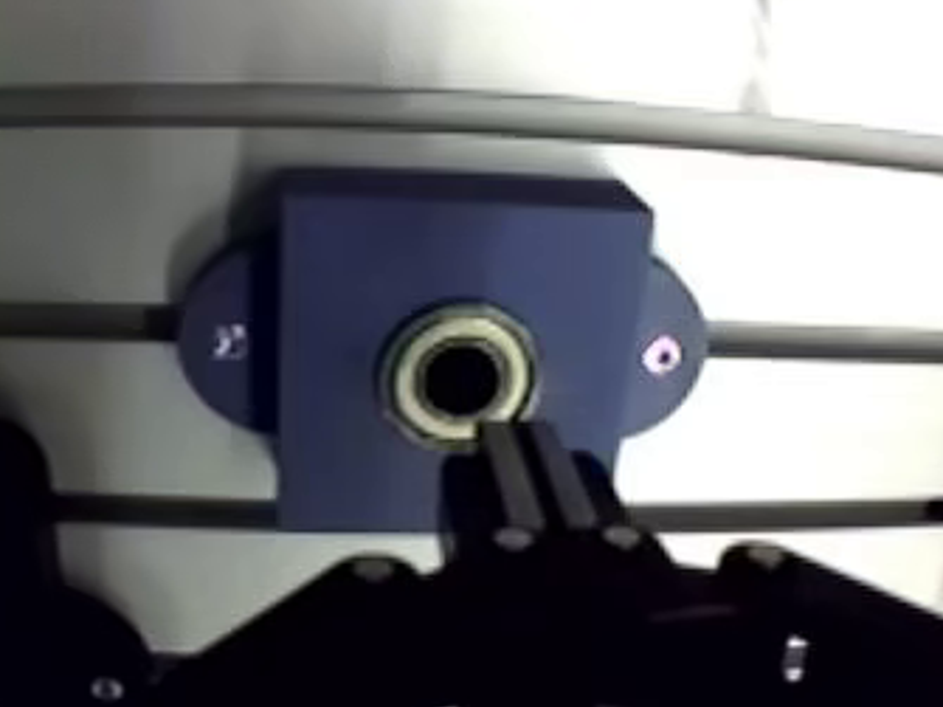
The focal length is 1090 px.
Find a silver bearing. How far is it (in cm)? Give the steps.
Position in the image: (460, 353)
Edge pixels: (384, 376), (536, 376)
Size in the image = 536 - 384 = 152 px
Real size ~ 3.2 cm
Distance = focal length * real size / size in the image = 1090 * 3.2 / 152 = 22.9 cm
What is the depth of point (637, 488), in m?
0.262
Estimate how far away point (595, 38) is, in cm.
21.6
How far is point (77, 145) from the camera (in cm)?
22.5
